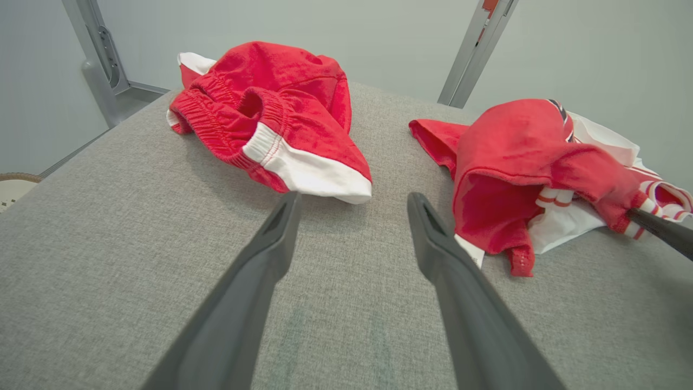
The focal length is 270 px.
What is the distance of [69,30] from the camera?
1.609 feet

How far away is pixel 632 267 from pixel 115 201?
1.417ft

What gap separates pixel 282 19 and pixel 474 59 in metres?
0.469

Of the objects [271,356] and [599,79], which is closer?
[271,356]

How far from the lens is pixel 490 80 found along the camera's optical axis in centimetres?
64.3

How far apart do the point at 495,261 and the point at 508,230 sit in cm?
2.7

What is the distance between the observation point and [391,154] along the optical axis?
27.5 centimetres

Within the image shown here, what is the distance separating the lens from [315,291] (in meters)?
0.170

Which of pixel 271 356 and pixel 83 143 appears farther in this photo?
pixel 83 143

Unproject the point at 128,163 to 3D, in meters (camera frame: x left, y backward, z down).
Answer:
(0.190, -0.227, -0.020)

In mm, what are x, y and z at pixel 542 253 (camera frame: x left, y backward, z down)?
(-163, -214, 55)

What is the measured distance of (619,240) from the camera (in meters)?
0.240

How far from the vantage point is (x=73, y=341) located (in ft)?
0.438

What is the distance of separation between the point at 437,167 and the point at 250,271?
237 millimetres

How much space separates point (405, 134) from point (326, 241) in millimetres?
174

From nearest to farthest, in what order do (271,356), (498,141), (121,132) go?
(271,356)
(498,141)
(121,132)

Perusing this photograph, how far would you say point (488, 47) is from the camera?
59.9 cm

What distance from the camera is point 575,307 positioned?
0.186 metres

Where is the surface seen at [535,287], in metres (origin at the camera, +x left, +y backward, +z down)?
(-0.142, -0.193, 0.075)

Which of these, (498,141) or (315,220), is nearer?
(498,141)

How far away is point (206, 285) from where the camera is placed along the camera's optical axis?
163mm

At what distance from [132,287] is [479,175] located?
226 mm

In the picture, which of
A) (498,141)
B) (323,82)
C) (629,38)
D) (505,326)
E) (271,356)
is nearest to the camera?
(505,326)
